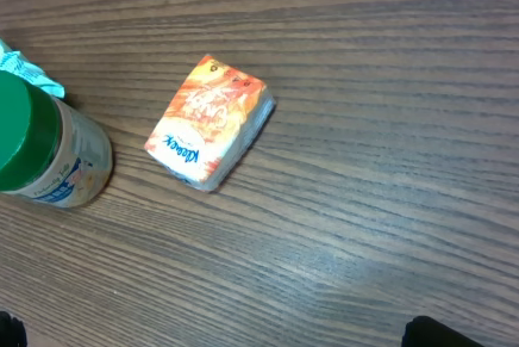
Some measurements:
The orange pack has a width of 5.7 cm.
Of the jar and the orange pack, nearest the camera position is the jar.
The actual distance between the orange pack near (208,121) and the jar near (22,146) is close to 10.4 cm.
